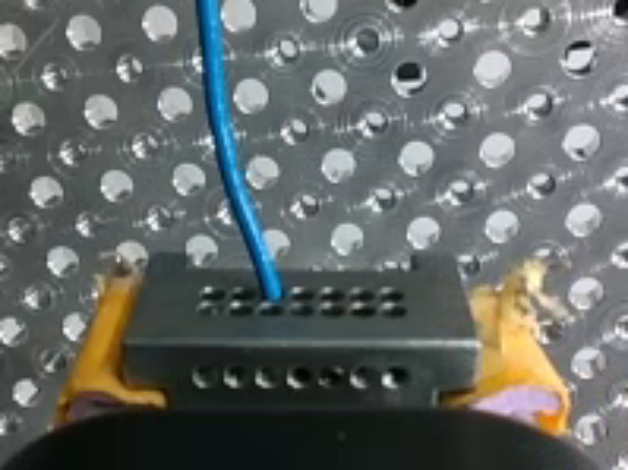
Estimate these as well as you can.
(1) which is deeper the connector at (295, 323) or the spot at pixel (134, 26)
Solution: spot at pixel (134, 26)
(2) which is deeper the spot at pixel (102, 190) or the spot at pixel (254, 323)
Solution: spot at pixel (102, 190)
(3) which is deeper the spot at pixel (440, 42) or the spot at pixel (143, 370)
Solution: spot at pixel (440, 42)
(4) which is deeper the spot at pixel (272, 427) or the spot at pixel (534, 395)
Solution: spot at pixel (534, 395)
